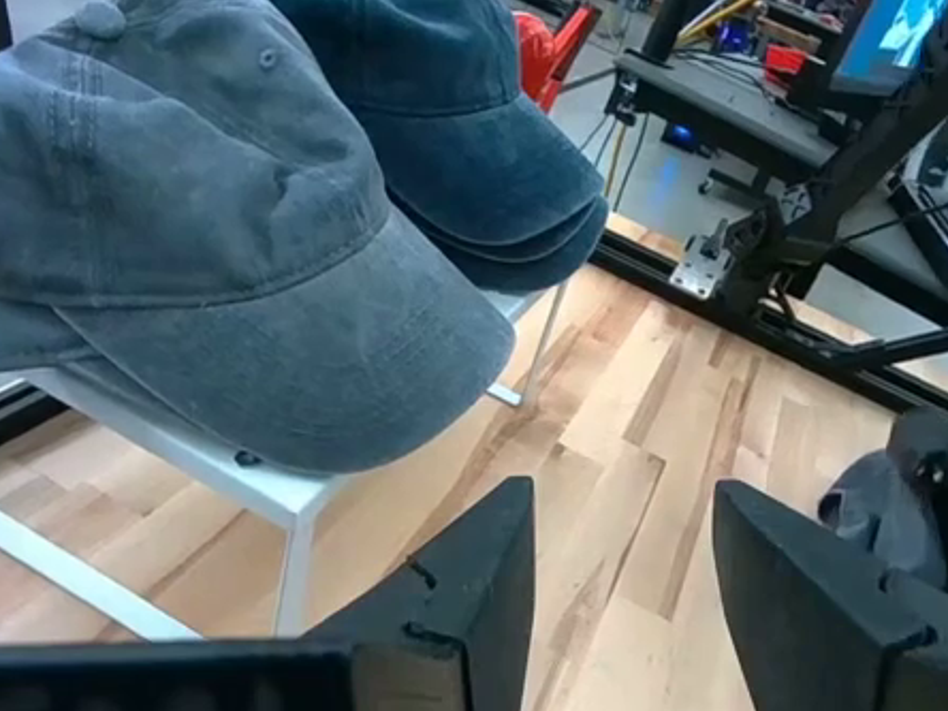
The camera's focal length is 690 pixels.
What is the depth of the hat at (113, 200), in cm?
22.6
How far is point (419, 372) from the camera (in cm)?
26.1
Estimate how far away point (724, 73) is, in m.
1.07
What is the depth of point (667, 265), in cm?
74.2
